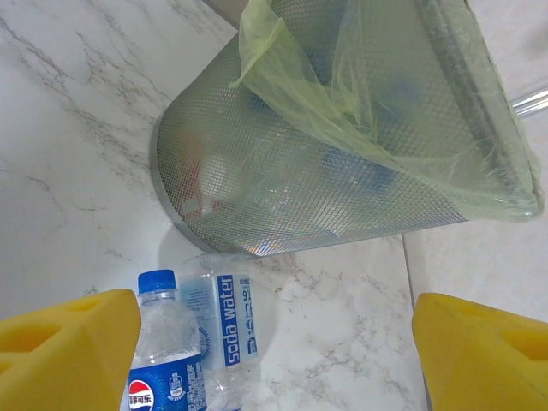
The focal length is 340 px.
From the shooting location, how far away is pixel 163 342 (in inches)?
10.11

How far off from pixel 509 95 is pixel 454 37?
728 millimetres

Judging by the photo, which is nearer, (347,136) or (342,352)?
(347,136)

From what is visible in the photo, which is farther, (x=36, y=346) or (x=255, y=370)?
(x=255, y=370)

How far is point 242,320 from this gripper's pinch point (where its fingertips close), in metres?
0.221

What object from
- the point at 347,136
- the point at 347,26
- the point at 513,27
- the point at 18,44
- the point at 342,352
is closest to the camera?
the point at 347,26

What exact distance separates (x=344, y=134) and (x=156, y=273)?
0.620 ft

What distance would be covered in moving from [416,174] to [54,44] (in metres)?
0.333

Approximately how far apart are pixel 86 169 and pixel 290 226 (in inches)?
7.38

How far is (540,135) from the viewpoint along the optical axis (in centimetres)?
69.1

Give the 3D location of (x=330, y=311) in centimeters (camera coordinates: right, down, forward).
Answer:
(8.6, 15.9, 49.6)

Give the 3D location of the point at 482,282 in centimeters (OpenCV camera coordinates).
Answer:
(43.2, 16.1, 68.4)

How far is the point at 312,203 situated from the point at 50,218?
20.6 centimetres

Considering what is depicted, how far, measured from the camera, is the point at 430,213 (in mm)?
218

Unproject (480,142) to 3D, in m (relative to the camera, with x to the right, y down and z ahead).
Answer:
(0.096, -0.028, 0.154)

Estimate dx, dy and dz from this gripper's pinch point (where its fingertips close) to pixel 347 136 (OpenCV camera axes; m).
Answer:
(0.041, -0.068, 0.093)

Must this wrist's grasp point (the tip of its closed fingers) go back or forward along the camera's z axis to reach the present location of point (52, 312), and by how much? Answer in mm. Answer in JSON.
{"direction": "back", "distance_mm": 18}

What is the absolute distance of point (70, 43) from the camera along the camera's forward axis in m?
0.318

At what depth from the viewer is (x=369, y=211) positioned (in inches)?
9.16

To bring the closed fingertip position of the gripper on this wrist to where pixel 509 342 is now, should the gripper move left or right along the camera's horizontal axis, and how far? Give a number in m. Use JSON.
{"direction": "right", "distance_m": 0.047}

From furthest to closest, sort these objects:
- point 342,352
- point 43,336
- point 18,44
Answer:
point 342,352, point 18,44, point 43,336

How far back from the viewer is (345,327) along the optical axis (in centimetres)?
51.1

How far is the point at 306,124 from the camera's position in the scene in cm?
20.1

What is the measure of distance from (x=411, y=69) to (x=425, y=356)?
0.406ft

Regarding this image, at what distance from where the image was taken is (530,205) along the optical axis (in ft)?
0.606

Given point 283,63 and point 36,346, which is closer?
point 36,346

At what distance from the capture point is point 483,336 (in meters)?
0.067
